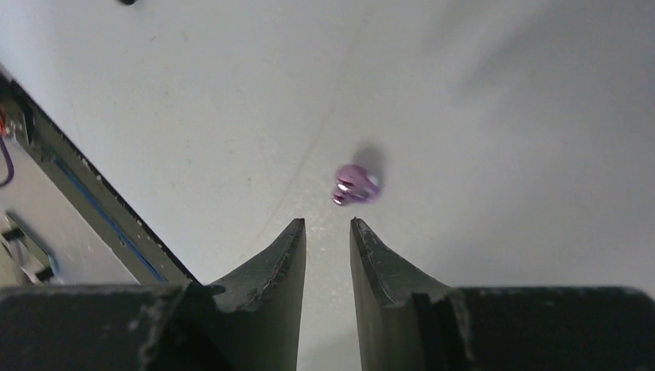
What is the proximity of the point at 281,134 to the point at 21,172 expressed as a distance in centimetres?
58.8

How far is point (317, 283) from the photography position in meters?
0.267

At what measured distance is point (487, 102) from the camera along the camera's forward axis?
149 mm

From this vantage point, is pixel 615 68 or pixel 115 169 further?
pixel 115 169

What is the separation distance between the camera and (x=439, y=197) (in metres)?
0.180

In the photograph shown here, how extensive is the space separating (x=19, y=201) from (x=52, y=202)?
18.0cm

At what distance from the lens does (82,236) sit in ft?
1.722

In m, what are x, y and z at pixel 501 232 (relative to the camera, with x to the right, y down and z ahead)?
(0.087, 0.023, 0.170)

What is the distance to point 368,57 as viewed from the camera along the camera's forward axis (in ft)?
0.558

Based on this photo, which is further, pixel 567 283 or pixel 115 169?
pixel 115 169

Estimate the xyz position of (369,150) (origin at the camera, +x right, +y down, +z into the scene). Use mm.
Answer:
(24, -19, 192)

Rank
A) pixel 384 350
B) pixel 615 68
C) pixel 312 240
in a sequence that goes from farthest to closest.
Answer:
pixel 312 240 > pixel 615 68 > pixel 384 350

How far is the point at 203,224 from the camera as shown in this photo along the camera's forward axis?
0.322 m

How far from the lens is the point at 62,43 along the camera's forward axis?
32.5cm

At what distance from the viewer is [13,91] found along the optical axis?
43.1 cm

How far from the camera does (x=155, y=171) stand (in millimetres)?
330

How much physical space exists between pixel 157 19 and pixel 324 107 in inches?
5.76

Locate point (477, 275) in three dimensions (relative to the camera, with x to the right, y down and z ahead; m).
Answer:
(0.083, 0.049, 0.188)

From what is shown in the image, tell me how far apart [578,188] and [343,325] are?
193 mm

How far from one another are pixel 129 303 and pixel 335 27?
16.8 centimetres

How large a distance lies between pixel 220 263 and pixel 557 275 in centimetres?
28.0

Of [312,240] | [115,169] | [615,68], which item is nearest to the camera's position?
[615,68]
